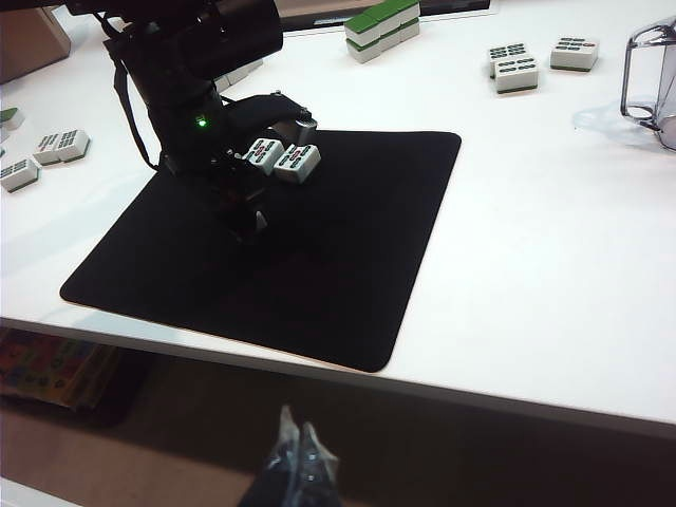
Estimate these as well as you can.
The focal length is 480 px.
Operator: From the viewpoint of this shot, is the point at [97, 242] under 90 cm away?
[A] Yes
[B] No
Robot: [A] Yes
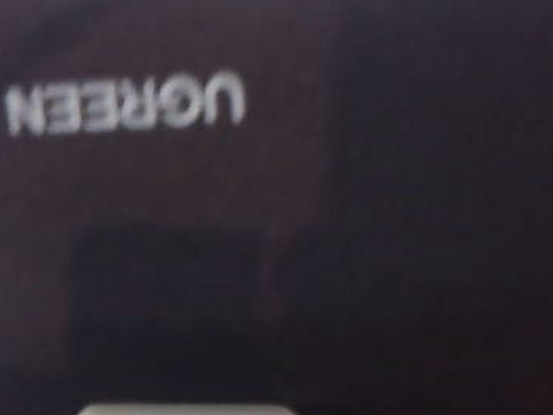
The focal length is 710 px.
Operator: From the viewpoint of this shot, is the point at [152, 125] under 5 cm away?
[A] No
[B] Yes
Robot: [A] No
